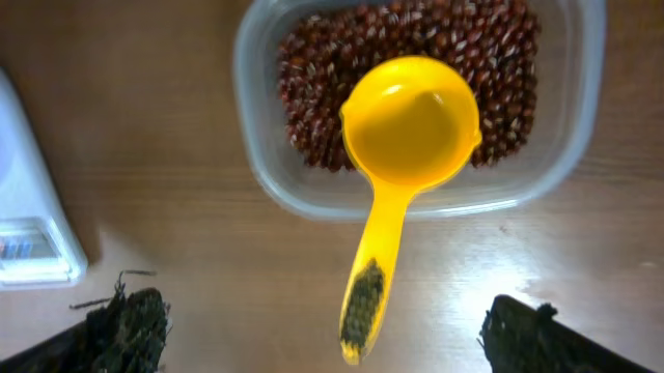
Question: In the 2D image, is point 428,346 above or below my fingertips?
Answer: Below.

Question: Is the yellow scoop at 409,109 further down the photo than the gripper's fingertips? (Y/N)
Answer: N.

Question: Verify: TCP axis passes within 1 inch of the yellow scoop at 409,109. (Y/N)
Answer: N.

